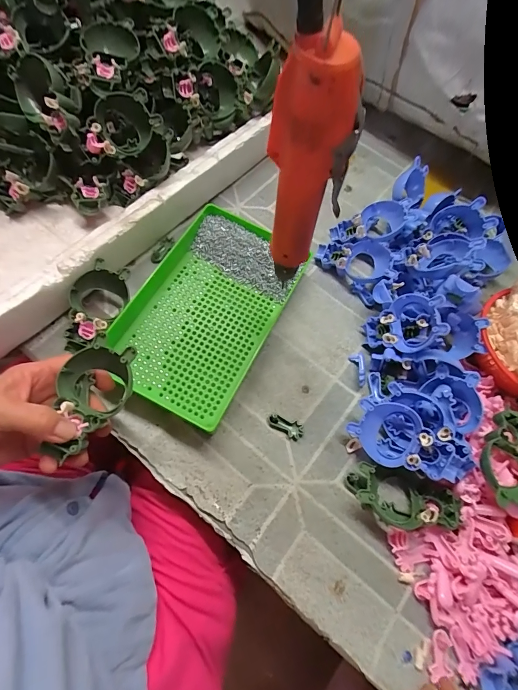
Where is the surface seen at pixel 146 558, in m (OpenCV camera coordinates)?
(-0.104, 0.198, 0.318)

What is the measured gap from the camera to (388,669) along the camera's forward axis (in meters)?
0.292

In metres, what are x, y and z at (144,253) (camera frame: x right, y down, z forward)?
(-0.141, -0.113, 0.424)

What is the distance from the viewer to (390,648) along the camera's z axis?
0.992 feet

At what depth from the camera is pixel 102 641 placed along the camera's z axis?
0.262 metres

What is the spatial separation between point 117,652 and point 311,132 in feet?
1.268

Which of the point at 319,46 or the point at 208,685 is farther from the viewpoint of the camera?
the point at 208,685

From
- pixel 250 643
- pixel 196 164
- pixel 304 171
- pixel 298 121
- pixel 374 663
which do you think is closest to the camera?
pixel 298 121

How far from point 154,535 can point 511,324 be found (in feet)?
1.447

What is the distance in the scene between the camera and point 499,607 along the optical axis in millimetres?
307

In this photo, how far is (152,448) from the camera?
13.43 inches

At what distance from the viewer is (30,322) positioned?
355mm

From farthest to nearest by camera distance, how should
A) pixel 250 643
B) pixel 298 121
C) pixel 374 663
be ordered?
pixel 250 643 → pixel 374 663 → pixel 298 121

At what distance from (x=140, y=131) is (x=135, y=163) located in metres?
0.039

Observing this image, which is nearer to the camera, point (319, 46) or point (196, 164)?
point (319, 46)

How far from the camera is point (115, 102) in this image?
380 mm

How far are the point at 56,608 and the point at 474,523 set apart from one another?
1.145ft

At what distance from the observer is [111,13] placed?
1.392ft

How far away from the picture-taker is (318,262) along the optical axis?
0.454 meters

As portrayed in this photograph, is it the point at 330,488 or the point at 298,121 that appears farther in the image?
the point at 330,488

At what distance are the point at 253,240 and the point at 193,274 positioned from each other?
8.4 centimetres

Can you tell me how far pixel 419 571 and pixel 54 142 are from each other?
56.8 centimetres

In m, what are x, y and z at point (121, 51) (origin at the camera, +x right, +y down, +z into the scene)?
(-0.164, -0.349, 0.408)
